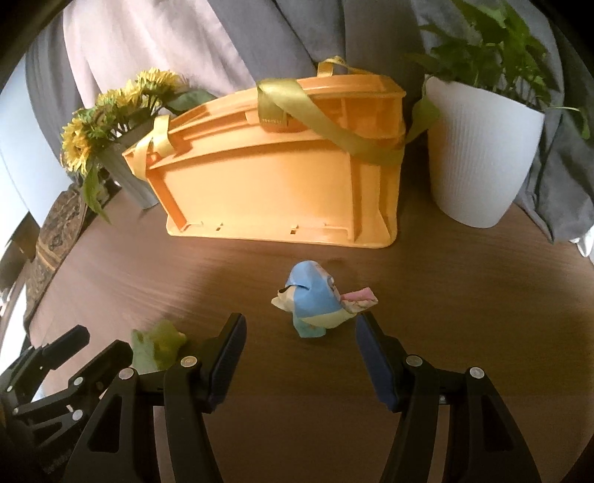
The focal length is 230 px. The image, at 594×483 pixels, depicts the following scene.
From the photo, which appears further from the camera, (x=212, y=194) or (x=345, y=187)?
(x=212, y=194)

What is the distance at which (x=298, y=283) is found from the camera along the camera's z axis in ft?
0.52

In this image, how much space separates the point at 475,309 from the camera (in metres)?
0.15

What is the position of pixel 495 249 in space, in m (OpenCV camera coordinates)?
(0.212, -0.006, 0.181)

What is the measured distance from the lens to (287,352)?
163 mm

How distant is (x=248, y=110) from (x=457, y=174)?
0.651ft

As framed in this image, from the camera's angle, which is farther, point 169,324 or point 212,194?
point 212,194

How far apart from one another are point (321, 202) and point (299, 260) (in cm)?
6.0

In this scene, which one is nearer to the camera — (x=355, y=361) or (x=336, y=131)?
(x=336, y=131)

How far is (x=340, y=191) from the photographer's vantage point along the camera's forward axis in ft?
0.59

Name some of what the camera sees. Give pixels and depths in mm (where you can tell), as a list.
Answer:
- soft blue bird toy (318, 305): 147 mm
- green plant (486, 57)

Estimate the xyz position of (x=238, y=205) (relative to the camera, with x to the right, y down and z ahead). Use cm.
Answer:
(-6.3, -5.1, 22.5)

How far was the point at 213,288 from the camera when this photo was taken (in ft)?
0.71

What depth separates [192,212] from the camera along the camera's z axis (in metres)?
0.25

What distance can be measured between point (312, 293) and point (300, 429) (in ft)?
0.32

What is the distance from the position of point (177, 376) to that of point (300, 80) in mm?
333

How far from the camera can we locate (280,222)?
0.23m

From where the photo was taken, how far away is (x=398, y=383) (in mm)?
65
